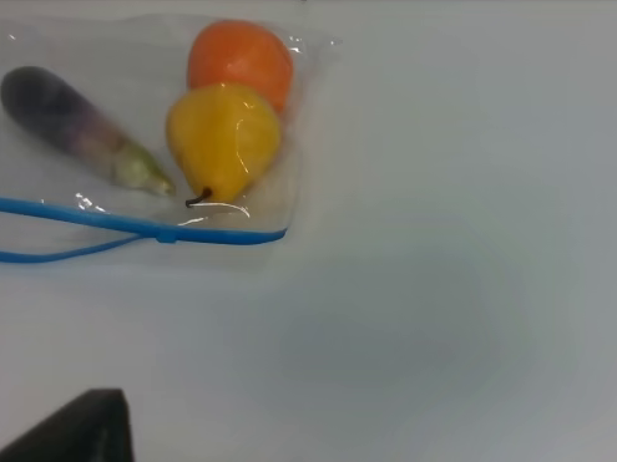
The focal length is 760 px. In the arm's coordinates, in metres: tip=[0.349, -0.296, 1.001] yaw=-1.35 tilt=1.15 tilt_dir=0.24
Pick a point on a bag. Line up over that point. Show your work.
Bag: at (133, 202)
Going straight down, the gripper lands: below the image
Error right in the image ~ -0.174 m
Error up in the image ~ 0.323 m
Image right, in the arm's axes = (cos(yaw), sin(yaw)) = (cos(-1.35), sin(-1.35)) = (0.219, -0.976)
Image up, in the arm's axes = (-sin(yaw), cos(yaw)) = (0.976, 0.219)
Move = error right * image right + error up * image up = -0.174 * (0.219, -0.976) + 0.323 * (0.976, 0.219) = (0.277, 0.241) m
Goal = tip + move = (0.349, -0.296) + (0.277, 0.241) = (0.626, -0.055) m
Length of the move = sqrt(0.277**2 + 0.241**2) = 0.367 m
Lined up to begin with (within 0.02 m)? 0.367 >= 0.02, so no
